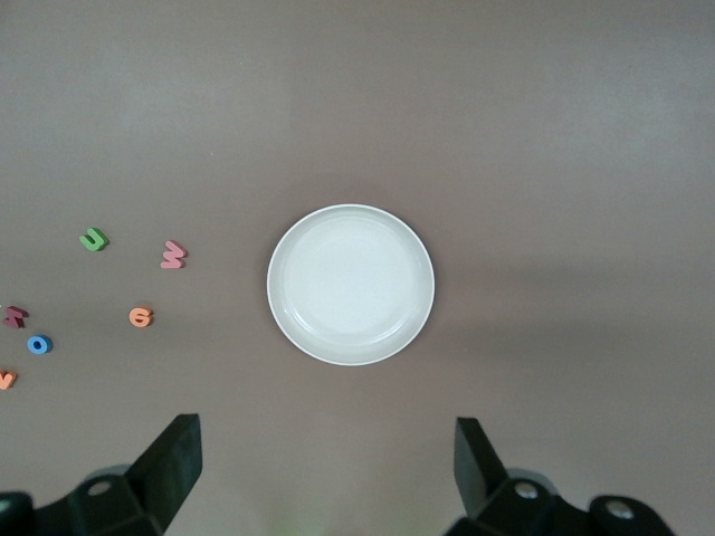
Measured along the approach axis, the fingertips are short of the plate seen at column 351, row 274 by 37 cm.
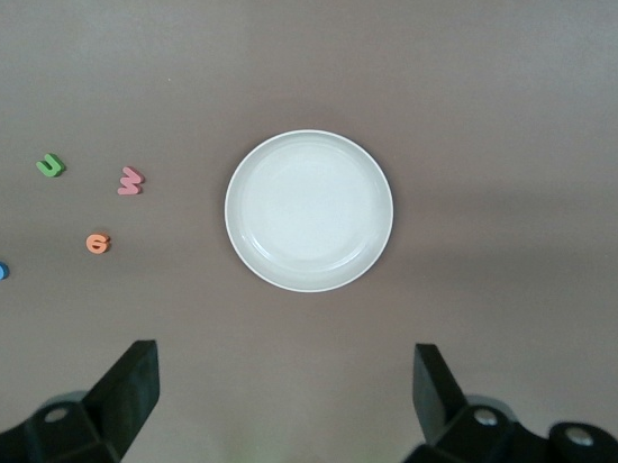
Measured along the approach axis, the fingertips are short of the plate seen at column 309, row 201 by 37 cm.
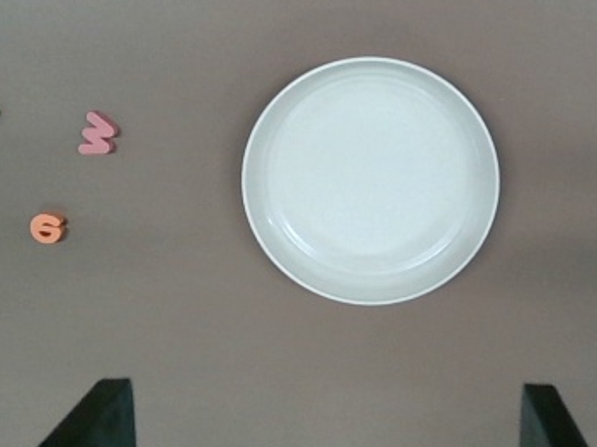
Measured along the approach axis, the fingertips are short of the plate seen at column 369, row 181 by 37 cm.
